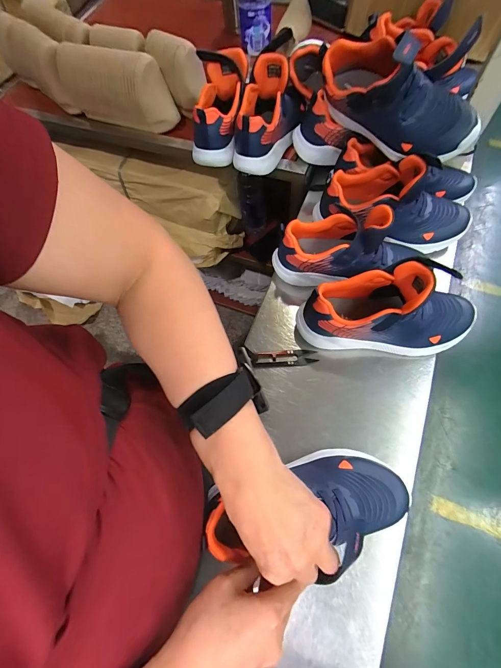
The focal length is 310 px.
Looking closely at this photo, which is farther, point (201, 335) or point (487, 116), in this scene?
point (487, 116)

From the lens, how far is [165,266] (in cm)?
25.0

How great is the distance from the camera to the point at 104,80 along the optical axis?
0.60m

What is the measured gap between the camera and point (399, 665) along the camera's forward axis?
1.152 ft

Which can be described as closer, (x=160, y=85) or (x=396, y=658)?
(x=396, y=658)

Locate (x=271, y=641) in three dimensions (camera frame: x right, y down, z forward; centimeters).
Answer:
(1.5, 22.9, 23.4)

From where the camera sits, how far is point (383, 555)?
37.1 centimetres

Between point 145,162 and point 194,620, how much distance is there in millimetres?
841

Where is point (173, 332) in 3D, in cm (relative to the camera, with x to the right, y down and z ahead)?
(-6.0, -0.1, 24.6)

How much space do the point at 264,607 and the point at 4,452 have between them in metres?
0.23

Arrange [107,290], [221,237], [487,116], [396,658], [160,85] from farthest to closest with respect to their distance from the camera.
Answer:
[221,237] → [160,85] → [487,116] → [396,658] → [107,290]

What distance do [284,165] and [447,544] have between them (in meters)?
0.64

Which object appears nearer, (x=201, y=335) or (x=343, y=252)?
(x=201, y=335)

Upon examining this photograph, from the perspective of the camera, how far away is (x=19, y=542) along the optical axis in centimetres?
14.5

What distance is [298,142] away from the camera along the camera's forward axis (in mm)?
561

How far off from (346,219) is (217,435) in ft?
1.17

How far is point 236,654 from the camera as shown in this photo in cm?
22.8

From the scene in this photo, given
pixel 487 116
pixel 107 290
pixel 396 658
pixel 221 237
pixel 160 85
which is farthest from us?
pixel 221 237

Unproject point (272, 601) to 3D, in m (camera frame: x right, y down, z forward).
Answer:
(0.017, 0.213, 0.249)

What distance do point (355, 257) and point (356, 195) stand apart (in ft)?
0.52

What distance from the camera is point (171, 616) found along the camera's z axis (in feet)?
0.83

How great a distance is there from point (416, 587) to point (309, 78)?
83.0 cm

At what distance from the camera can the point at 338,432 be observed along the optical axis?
0.41 m
